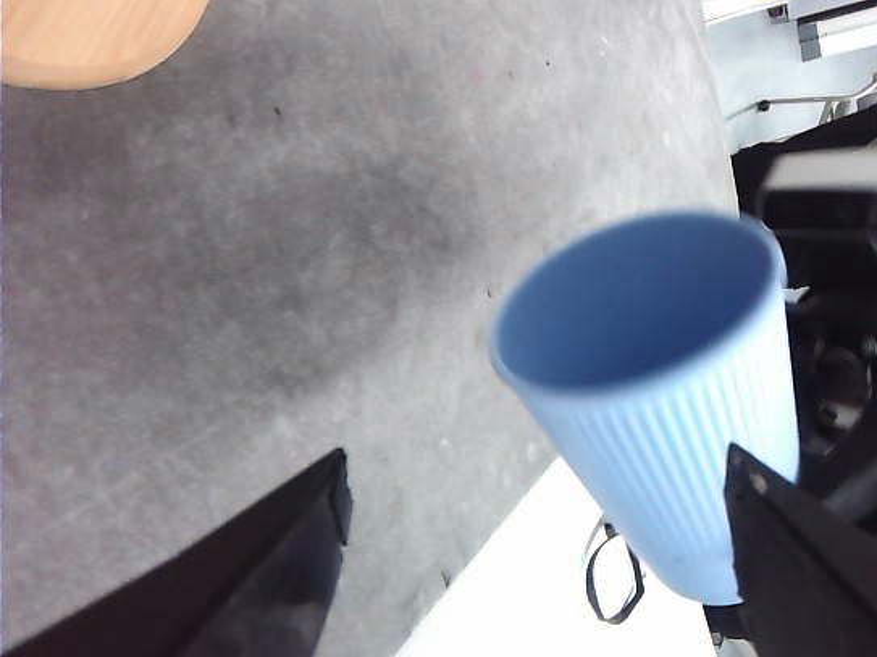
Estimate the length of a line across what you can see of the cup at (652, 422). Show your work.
Actual span ≈ 6.2 cm
Edges: (578, 477), (786, 324)
Apparent span = √((786 − 578)² + (477 − 324)²) = 258 px
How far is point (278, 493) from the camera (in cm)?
10.8
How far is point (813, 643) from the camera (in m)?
0.092
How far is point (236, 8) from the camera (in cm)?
31.1
